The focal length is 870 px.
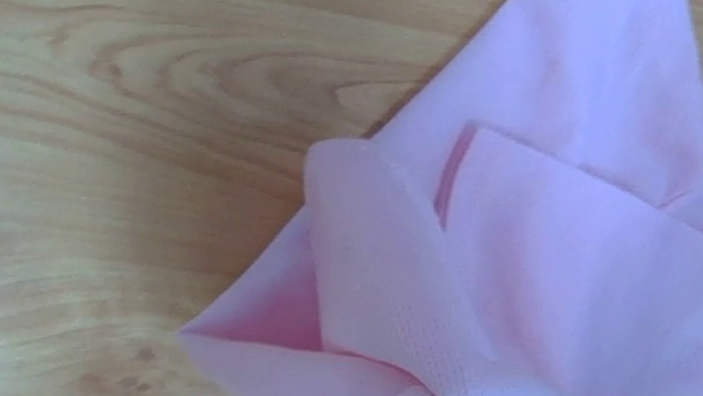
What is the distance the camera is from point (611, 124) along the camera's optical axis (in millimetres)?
333

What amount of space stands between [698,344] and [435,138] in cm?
15.2

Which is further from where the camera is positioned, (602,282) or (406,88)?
(602,282)

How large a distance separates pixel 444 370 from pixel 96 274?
0.592 feet

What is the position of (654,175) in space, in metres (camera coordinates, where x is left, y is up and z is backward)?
(-0.122, 0.009, -0.341)

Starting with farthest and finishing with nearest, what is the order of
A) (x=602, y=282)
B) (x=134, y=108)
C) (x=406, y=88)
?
(x=602, y=282) > (x=406, y=88) > (x=134, y=108)

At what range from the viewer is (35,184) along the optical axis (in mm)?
283

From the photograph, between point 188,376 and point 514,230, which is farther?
point 514,230

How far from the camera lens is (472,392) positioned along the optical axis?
5.24 inches

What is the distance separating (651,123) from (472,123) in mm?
77

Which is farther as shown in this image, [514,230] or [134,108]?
[514,230]

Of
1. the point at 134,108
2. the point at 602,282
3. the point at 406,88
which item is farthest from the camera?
the point at 602,282

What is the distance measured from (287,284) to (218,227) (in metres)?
0.032

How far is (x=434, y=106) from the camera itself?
12.31 inches

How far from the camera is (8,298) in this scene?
11.13 inches

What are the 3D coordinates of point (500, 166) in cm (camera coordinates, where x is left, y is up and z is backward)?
(-5.5, 1.1, -31.9)

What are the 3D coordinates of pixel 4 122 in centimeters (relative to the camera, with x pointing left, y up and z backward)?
(10.4, 2.2, -27.9)

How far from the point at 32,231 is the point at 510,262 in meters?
0.164

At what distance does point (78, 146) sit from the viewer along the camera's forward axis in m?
0.286

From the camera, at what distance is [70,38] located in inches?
11.14

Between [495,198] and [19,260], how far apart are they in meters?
0.162

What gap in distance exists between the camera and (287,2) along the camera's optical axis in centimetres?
30.2

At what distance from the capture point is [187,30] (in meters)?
0.293
